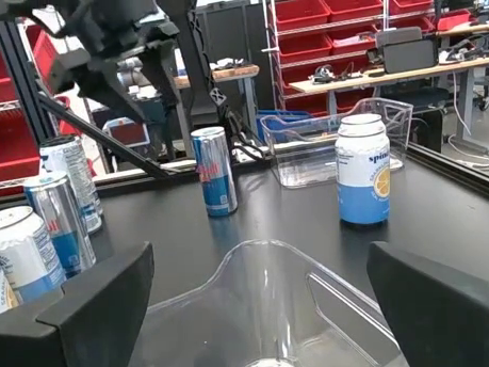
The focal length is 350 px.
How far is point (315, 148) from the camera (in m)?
0.622
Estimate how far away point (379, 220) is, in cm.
45.5
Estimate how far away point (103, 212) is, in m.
0.675
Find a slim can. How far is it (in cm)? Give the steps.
Location: (212, 156)
Edge pixels: (207, 128), (222, 214)
Span in pixels = √((222 - 207)² + (214 - 128)²) = 87 px
Real span ≈ 14.0 cm
Depth = focal length × real span / span in pixels = 350 × 14.0 / 87 = 56.3 cm
